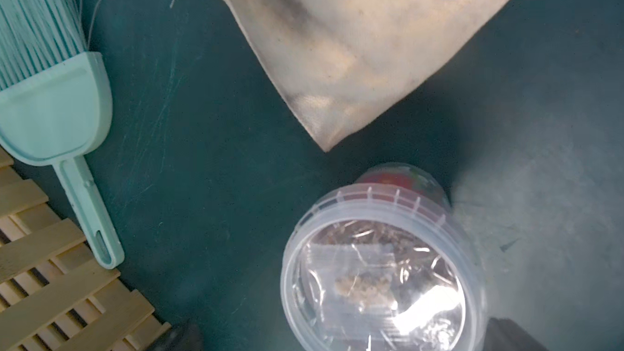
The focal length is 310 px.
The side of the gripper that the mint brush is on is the left.
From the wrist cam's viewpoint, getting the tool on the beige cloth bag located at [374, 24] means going up.
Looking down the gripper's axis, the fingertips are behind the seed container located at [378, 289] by 18 mm.
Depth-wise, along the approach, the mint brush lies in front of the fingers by 143 mm.
